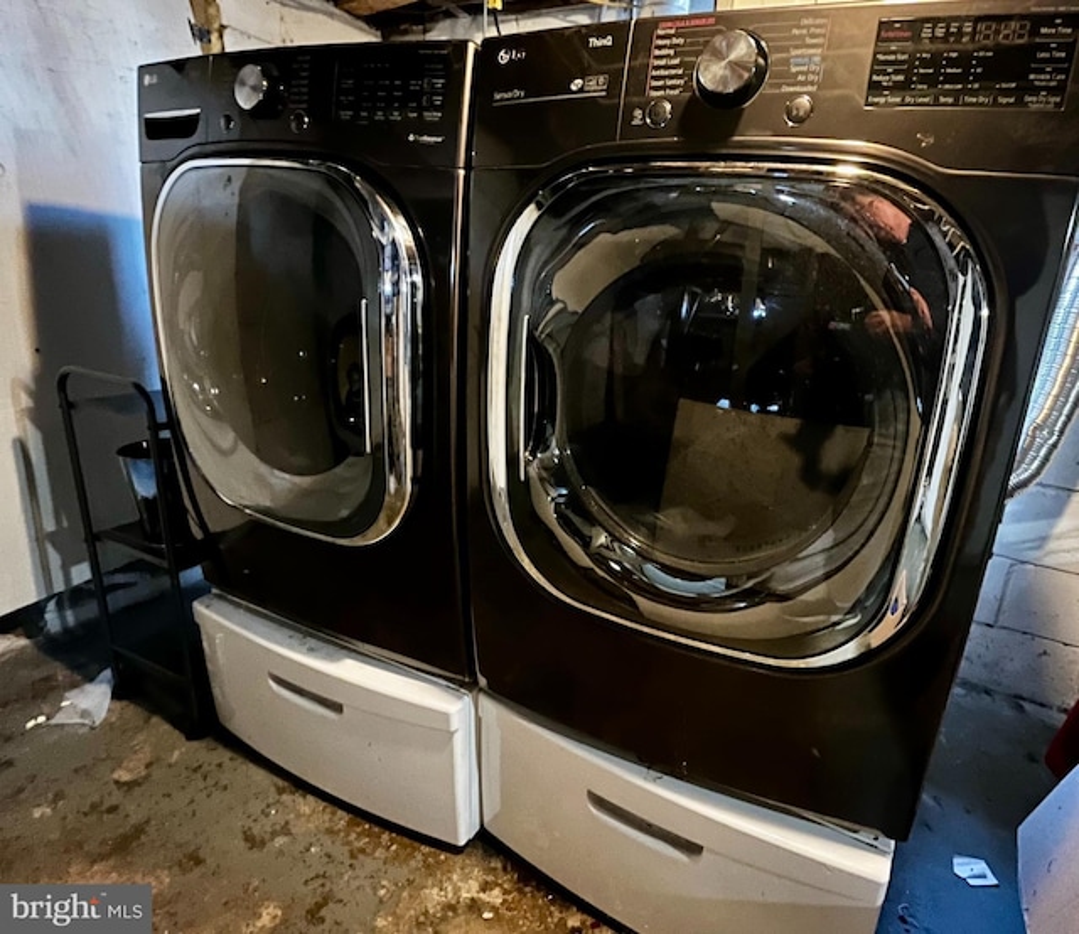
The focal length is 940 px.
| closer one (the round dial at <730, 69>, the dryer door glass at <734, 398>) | The round dial |
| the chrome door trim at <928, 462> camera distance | 959 millimeters |
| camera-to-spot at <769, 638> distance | 1085 millimeters |
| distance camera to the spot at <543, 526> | 1197 millimeters |
